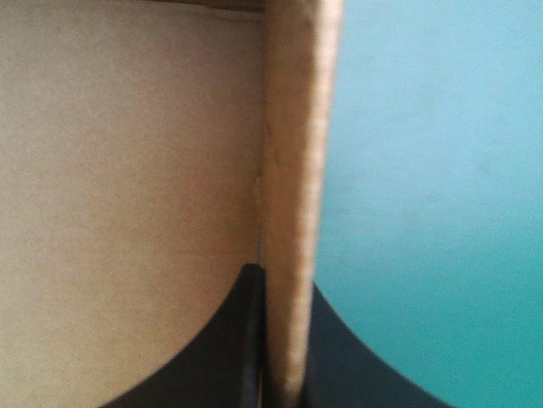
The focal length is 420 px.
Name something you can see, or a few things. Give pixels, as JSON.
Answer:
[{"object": "upright wall", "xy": [292, 195]}]

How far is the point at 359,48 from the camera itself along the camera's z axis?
162 millimetres

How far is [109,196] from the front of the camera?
151 mm

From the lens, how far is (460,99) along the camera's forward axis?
171 mm

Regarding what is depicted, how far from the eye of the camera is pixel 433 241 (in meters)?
0.18

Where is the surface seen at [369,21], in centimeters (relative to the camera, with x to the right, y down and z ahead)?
(3.8, -6.2, 16.0)

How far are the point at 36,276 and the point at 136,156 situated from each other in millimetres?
61

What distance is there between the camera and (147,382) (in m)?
0.07

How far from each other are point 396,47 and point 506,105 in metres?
0.05

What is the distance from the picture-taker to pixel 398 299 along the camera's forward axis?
188 millimetres

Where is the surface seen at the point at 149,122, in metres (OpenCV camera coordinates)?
(-0.041, -0.021, 0.144)

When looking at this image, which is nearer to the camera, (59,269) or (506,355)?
(59,269)

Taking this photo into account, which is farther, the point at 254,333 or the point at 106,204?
the point at 106,204

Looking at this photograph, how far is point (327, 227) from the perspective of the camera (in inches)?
6.92

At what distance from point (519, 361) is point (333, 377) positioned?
18.4 centimetres

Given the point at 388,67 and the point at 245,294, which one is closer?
the point at 245,294

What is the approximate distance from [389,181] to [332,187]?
0.081 ft

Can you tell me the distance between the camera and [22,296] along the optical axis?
0.16m
